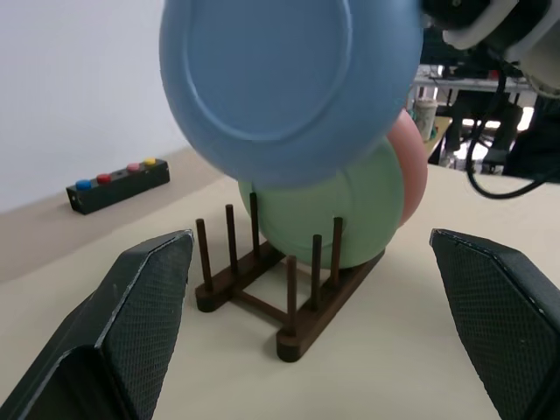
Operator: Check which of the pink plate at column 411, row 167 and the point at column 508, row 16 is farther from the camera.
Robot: The pink plate at column 411, row 167
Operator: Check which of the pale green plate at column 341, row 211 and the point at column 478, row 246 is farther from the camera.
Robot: The pale green plate at column 341, row 211
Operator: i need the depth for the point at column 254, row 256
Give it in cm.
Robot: Roughly 39.0 cm
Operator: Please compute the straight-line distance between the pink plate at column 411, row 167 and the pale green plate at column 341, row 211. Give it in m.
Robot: Roughly 0.076 m
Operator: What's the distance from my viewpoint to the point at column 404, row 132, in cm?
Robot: Roughly 31.5 cm
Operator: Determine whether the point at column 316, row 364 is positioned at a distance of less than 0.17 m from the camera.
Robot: No
